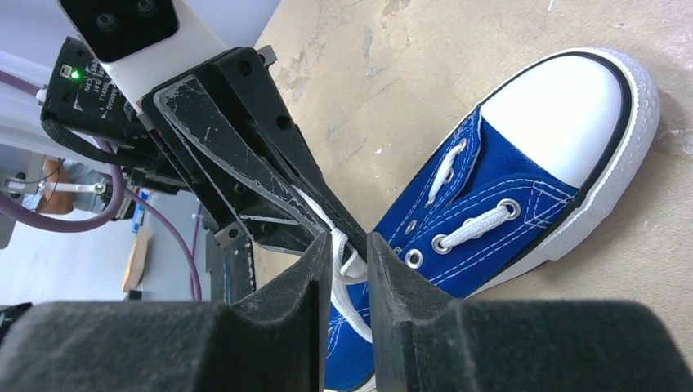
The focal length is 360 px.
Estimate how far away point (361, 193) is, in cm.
30.3
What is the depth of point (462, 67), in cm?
25.0
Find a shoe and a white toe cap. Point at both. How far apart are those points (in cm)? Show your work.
Shoe: pixel (518, 185), depth ≈ 15.1 cm
White toe cap: pixel (552, 112), depth ≈ 15.2 cm
Offset in the image plane ≈ 3.5 cm
Depth offset = 15.2 - 15.1 = 0.1 cm
Distance = sqrt(offset in the image plane^2 + depth offset^2) = sqrt(3.5^2 + 0.1^2) = 3.5 cm
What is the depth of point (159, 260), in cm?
75.4
